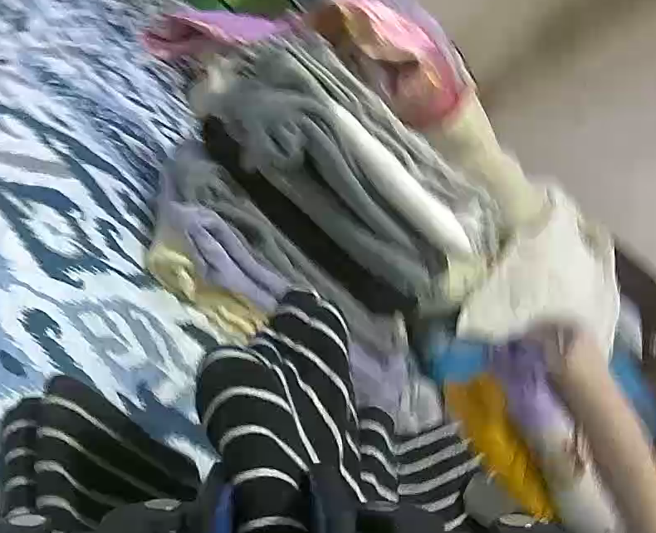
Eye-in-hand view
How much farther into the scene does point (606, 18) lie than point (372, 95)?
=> 149.0 cm
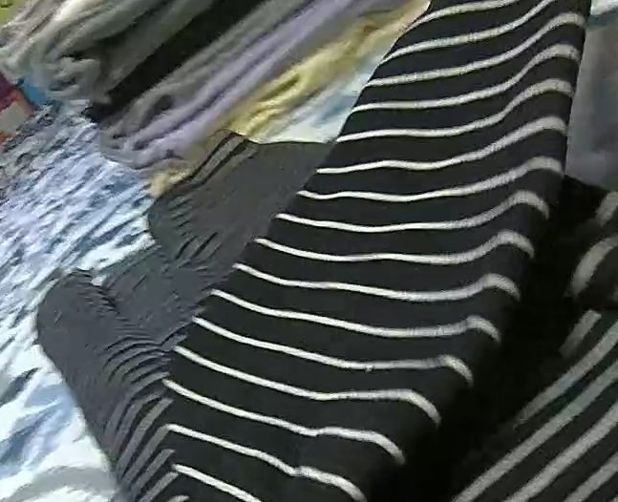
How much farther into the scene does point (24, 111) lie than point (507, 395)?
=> 150.9 cm
